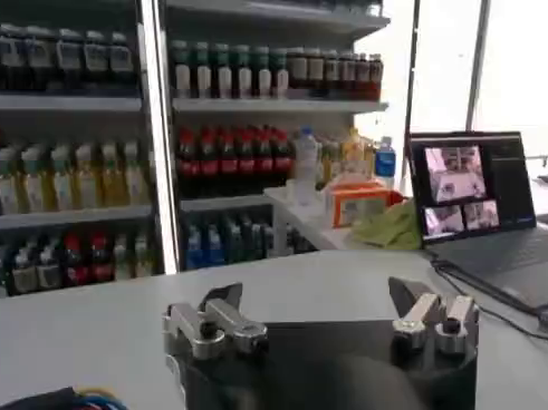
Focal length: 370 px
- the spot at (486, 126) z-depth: 2.49 meters.
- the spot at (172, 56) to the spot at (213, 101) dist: 0.21 meters.
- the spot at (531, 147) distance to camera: 2.69 meters.
